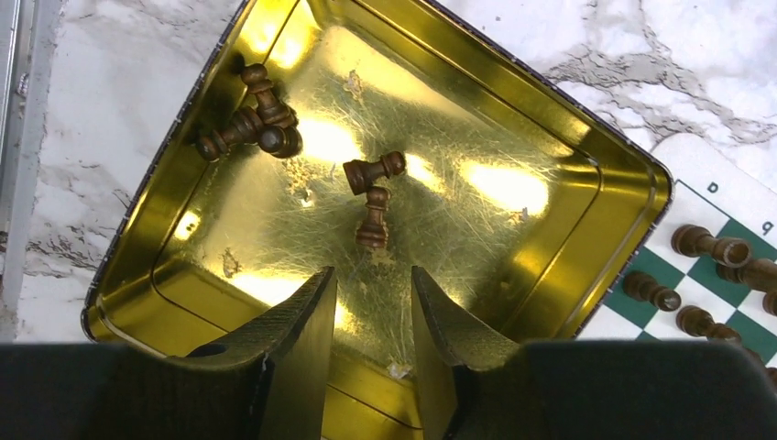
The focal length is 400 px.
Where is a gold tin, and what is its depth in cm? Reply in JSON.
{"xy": [530, 196], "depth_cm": 19.7}
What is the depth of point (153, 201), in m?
0.151
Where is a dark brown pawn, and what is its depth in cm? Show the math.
Position in the image: (363, 171)
Opposite edges: (348, 179), (405, 160)
Size in the image = sqrt((405 - 348)^2 + (179 - 160)^2) = 60 px
True size ≈ 2.8 cm
Depth = focal length * true size / size in the image = 400 * 2.8 / 60 = 18.7 cm
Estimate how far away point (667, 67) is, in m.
0.193
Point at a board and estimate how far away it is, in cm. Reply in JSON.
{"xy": [724, 202], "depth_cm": 20.4}
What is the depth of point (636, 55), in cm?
19.1
